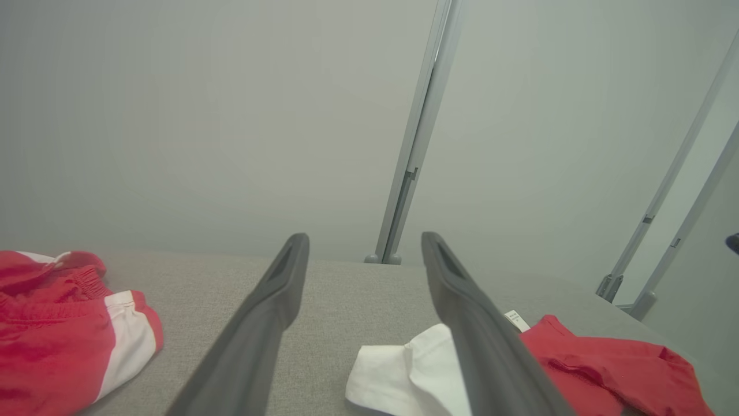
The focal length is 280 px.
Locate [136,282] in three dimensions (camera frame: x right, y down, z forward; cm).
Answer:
(-27.2, 7.3, 32.0)

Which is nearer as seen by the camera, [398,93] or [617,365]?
[617,365]

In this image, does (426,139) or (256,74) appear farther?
(426,139)

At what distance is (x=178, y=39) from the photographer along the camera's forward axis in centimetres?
50.2

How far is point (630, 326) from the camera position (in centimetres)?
48.6

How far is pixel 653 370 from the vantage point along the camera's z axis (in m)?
0.303

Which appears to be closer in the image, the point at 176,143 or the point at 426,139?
the point at 176,143

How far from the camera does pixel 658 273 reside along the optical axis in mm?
976

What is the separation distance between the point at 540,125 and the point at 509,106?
0.397 feet

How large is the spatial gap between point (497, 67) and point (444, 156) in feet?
0.818

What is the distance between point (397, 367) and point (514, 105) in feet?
2.482

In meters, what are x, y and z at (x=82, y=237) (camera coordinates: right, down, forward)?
(-0.614, 0.037, 0.578)

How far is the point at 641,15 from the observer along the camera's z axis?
717 mm

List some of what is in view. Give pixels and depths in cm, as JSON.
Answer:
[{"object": "garment", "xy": [600, 370], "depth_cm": 27.8}]

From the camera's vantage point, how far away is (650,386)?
28.9 cm

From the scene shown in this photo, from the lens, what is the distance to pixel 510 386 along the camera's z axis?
0.054m

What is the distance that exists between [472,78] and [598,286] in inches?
39.30

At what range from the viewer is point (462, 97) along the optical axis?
70.5cm
